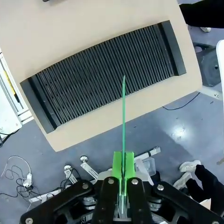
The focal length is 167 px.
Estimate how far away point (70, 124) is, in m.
0.53
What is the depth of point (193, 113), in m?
1.66
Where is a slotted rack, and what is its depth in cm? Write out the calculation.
Location: (107, 77)
Edges: (92, 46), (115, 100)
Span in pixels = √((115 − 92)² + (100 − 46)²) = 59 px
True span ≈ 17.6 cm
Distance = focal length × true span ÷ span in pixels = 167 × 17.6 ÷ 59 = 49.8 cm
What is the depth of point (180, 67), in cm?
48.6
